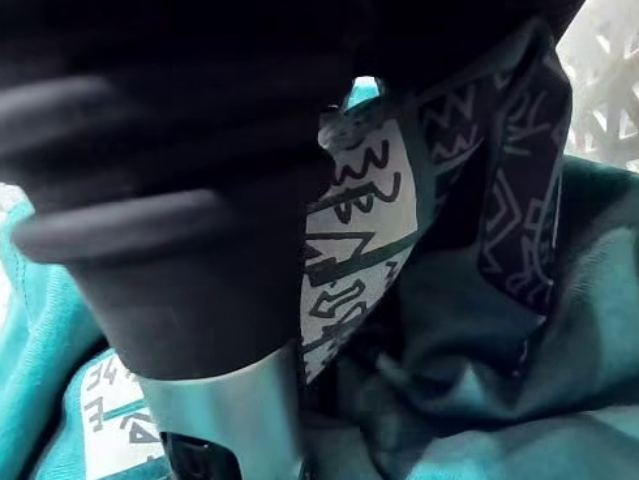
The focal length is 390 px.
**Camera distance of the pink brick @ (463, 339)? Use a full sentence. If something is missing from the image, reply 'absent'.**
absent

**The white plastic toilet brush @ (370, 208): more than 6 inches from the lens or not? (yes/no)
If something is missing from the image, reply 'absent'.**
absent

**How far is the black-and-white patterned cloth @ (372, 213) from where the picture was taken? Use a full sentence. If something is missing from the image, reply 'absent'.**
The range from the camera to the black-and-white patterned cloth @ (372, 213) is 2.8 inches.

